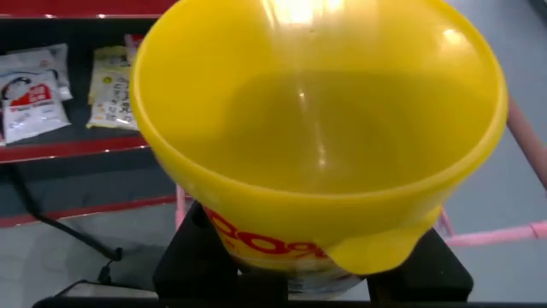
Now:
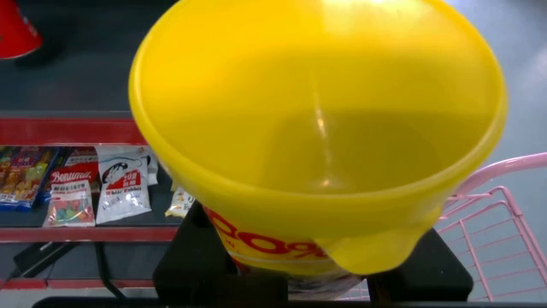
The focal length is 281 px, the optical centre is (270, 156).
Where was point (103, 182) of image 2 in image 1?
[4, 99]
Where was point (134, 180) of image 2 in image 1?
[43, 95]
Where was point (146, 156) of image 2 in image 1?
[52, 70]
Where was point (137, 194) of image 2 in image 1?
[50, 109]
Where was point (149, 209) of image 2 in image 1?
[67, 123]
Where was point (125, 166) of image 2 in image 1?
[27, 80]
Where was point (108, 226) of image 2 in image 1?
[21, 144]
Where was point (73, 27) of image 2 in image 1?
out of view
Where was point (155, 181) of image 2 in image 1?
[69, 96]
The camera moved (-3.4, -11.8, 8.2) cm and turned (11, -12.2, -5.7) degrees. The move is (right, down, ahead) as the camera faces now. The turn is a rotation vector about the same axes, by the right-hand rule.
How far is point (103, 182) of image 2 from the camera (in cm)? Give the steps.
Same point in image 1: (4, 99)
Lens distortion: small
Corrected for the turn = (4, 99) rotated by (-11, 12.2, 5.7) degrees = (107, 139)
Shift in y = 139 - 182 = -43 px
Pixels from centre = 139 - 156 = -17 px
Depth = (focal length * move down - pixels from centre * move ahead) / shift = (281 * (-11.8) - (-17) * 8.2) / (-43) = (-3315.8 - (-139.4)) / (-43) = -3176.4 / (-43) = 73.9 cm
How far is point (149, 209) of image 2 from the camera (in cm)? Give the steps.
Same point in image 1: (67, 123)
Lens distortion: small
Corrected for the turn = (67, 123) rotated by (-11, 12.2, 5.7) degrees = (149, 163)
Shift in y = 163 - 209 = -46 px
Pixels from centre = 163 - 156 = 7 px
Depth = (focal length * move down - pixels from centre * move ahead) / shift = (281 * (-11.8) - 7 * 8.2) / (-46) = (-3315.8 - 57.4) / (-46) = -3373.2 / (-46) = 73.3 cm
